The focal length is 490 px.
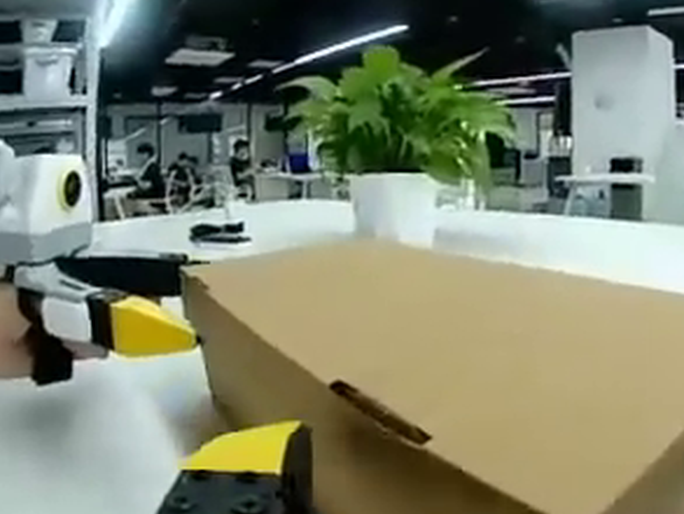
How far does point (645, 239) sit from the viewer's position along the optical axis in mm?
745

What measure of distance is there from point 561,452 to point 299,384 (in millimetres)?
85

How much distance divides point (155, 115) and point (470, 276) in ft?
20.831

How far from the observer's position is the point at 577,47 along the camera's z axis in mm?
4551

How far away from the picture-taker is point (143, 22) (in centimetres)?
460.2

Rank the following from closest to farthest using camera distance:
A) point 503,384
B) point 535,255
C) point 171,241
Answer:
point 503,384 < point 535,255 < point 171,241

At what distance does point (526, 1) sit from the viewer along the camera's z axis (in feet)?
13.247

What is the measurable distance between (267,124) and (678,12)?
4.881m

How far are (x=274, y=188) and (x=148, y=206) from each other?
1533 mm

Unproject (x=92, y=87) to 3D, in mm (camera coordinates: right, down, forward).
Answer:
(-1175, -685, 1905)

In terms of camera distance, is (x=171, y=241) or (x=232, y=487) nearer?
(x=232, y=487)

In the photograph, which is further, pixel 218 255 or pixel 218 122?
pixel 218 122

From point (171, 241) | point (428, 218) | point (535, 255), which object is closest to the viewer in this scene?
point (535, 255)

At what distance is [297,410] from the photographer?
159 mm

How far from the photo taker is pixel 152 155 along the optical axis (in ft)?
19.083

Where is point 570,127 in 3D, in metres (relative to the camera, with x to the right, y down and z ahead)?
(2.429, -1.413, 4.749)

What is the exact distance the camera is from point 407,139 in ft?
2.340

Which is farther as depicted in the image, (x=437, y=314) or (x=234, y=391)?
(x=234, y=391)

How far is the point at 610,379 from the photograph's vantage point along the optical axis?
0.354 ft

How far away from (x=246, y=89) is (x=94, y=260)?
6.044 m

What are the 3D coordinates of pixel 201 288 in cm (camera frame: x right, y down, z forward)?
(-7.3, 1.7, 24.7)

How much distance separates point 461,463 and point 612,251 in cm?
72.0

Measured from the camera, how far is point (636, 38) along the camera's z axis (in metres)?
4.132
